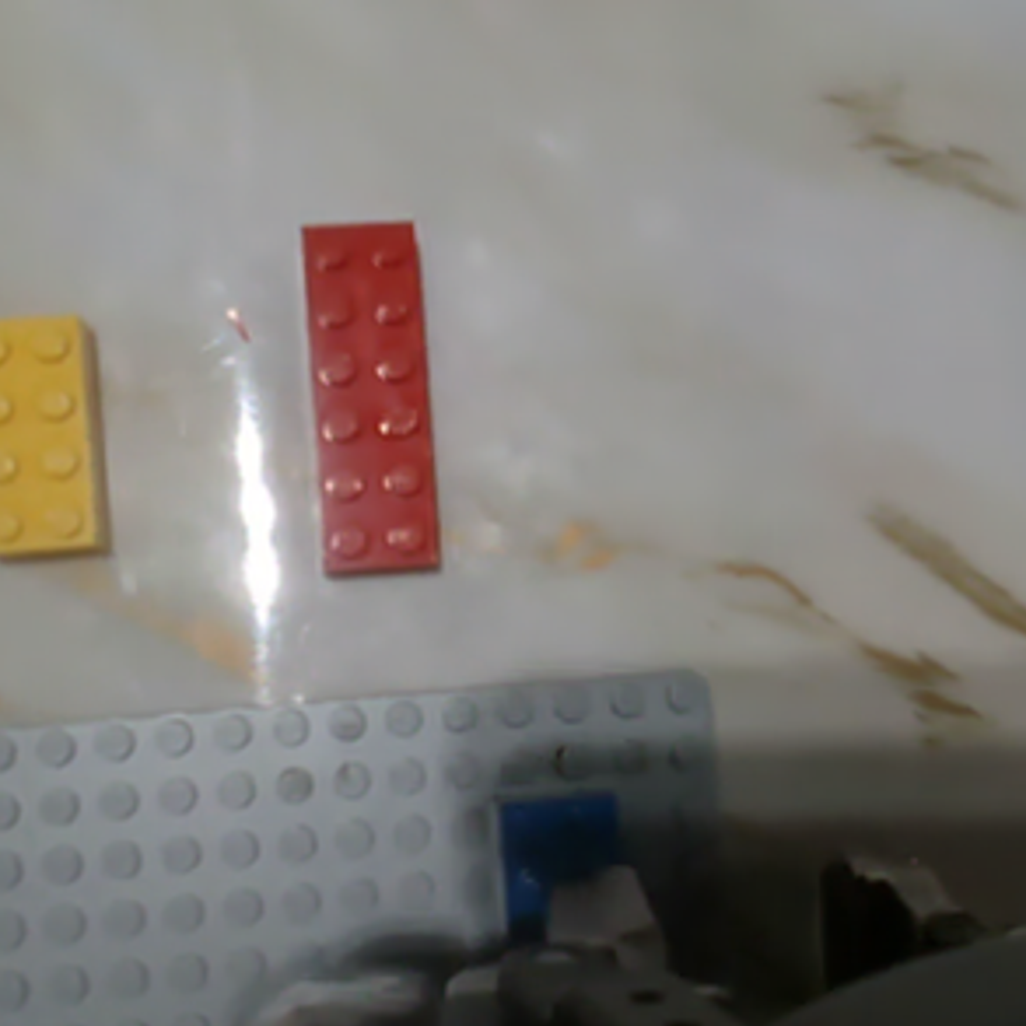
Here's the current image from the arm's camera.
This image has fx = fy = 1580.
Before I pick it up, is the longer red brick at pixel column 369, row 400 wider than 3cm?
No.

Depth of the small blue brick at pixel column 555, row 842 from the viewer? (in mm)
Close to 205mm.

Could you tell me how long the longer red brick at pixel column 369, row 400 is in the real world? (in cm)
That's around 4.9cm.

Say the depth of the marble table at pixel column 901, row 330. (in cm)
23.2cm or so.

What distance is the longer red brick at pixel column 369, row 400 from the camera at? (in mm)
222mm or so.

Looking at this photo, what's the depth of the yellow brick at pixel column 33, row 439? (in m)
0.217m, roughly.

